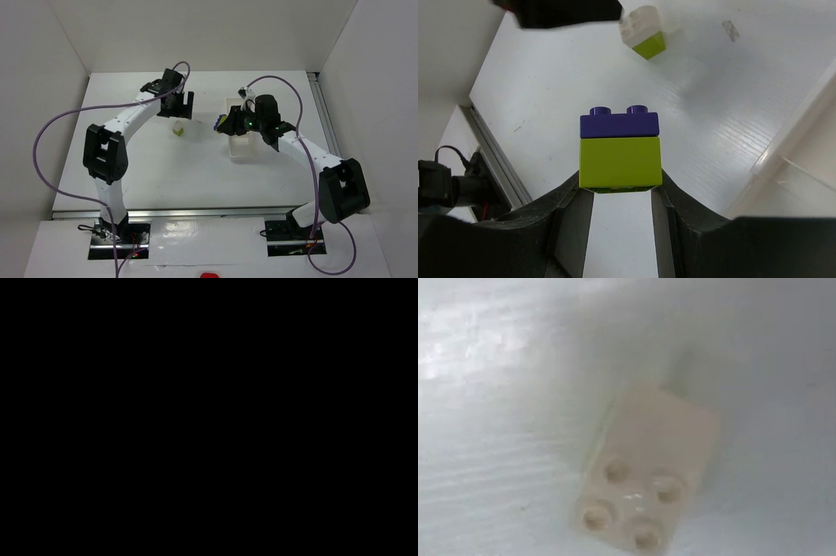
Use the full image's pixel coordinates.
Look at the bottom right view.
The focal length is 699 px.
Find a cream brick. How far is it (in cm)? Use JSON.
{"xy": [647, 478], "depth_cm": 20.5}
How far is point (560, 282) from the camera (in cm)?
24.0
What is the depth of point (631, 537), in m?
0.21
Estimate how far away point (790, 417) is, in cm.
26.3
